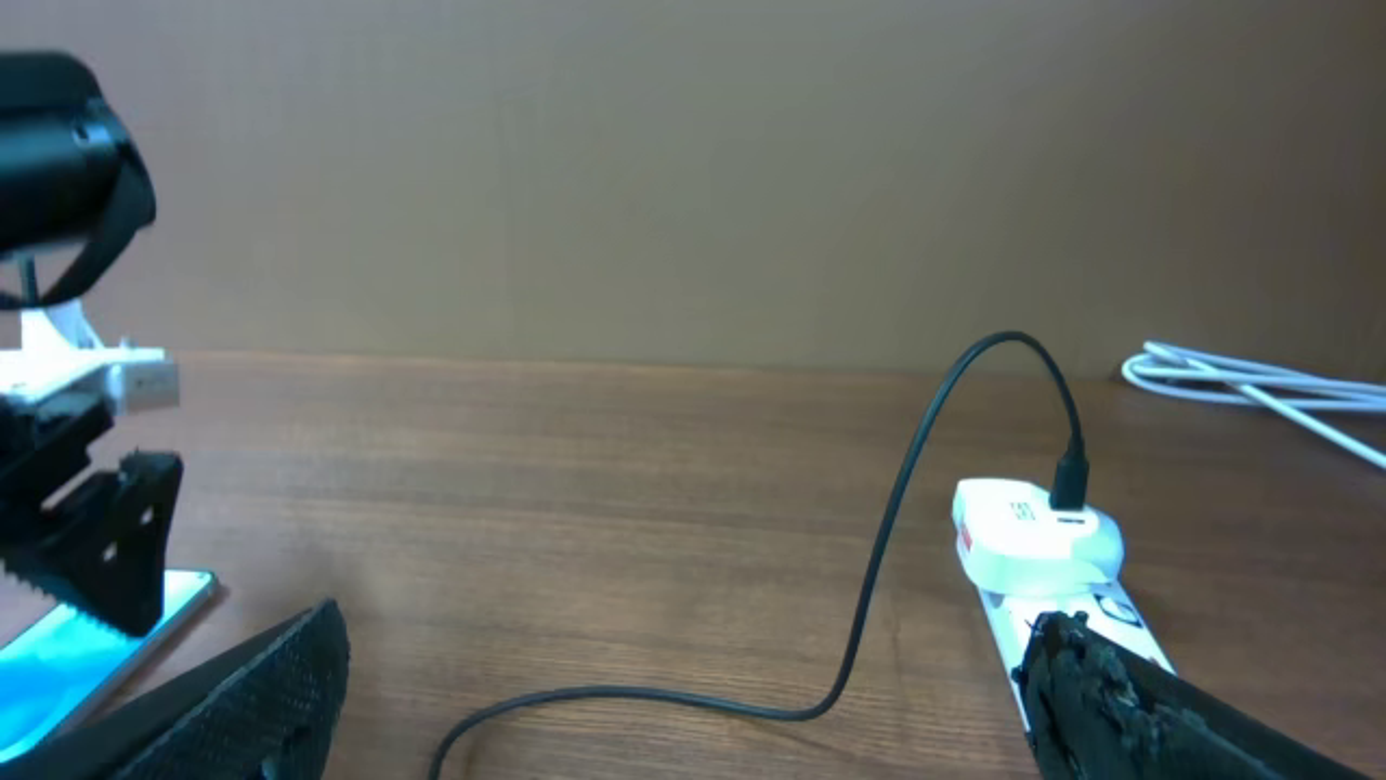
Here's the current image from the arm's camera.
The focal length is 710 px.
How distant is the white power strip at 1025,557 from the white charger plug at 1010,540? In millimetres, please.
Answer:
11 millimetres
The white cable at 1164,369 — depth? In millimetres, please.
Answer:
603 millimetres
